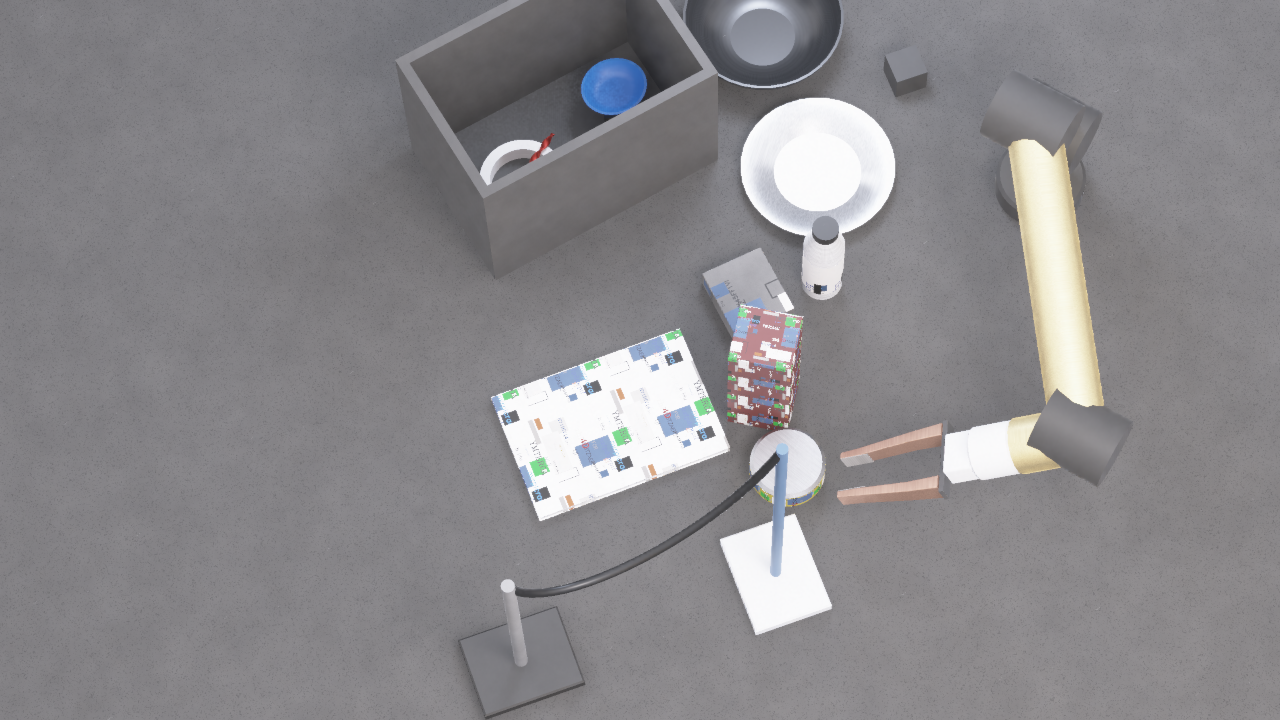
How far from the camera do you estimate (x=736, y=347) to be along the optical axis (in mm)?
3529

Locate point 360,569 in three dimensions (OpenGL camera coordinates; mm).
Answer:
(-312, -234, -3638)

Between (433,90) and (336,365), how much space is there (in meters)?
0.33

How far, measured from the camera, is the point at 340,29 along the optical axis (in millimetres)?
3901

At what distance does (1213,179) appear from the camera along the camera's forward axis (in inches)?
149.67

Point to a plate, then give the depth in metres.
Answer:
(817,165), 3.815 metres

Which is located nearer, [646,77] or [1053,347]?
[1053,347]

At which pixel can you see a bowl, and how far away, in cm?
[613, 86], 381.4 cm

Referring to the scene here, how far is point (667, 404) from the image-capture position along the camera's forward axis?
12.122 feet

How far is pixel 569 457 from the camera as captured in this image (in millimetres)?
3672

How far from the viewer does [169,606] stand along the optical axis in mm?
3626

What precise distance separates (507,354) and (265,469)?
12.01 inches

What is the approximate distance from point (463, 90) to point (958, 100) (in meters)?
0.59

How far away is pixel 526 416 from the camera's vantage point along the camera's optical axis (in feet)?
12.12

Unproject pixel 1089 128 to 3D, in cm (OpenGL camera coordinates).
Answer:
(49.8, 25.7, -361.2)

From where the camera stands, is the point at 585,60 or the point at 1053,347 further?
the point at 585,60

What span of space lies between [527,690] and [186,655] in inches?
15.04

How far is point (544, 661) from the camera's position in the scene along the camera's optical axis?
357.7 centimetres
